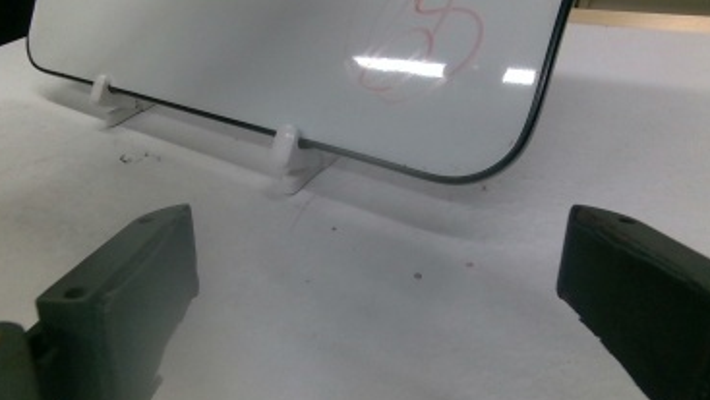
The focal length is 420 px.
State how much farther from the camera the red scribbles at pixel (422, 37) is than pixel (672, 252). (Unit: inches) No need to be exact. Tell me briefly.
Roughly 4 inches.
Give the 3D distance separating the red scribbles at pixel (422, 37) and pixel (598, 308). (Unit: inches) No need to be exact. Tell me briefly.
Looks like 5 inches.
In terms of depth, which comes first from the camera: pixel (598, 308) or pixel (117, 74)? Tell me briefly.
Pixel (598, 308), it seems.
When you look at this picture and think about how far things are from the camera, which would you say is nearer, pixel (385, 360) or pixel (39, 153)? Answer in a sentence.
Pixel (385, 360) is closer to the camera.
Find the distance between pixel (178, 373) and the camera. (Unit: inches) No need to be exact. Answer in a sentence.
It's 6 inches away.
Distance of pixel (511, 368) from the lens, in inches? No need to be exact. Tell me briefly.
Estimated at 6 inches.
